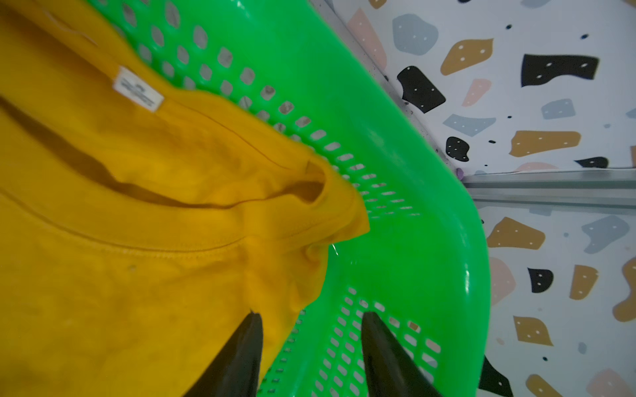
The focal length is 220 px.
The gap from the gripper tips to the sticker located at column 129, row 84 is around 11 cm.
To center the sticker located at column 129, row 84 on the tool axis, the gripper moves 7 cm left and 9 cm up.
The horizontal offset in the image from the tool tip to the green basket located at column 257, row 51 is 2 cm left.
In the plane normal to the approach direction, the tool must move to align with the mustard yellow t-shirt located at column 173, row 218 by 7 cm left and 3 cm up.
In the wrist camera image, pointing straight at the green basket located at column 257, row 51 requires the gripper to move up.
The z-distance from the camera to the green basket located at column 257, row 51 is 7 cm.
